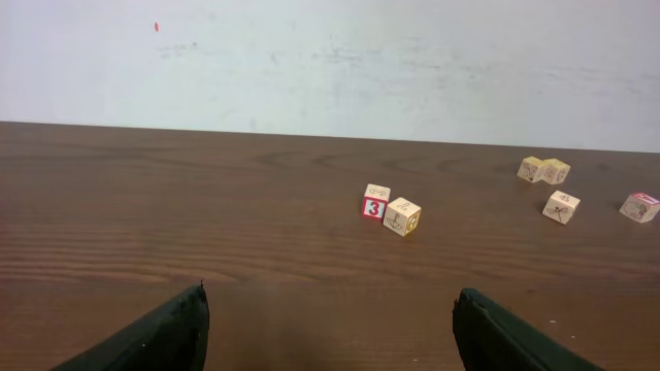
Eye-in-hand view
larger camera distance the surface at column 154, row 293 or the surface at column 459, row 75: surface at column 459, row 75
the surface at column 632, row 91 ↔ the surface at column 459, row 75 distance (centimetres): 34.7
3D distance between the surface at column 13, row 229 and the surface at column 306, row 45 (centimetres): 43.9
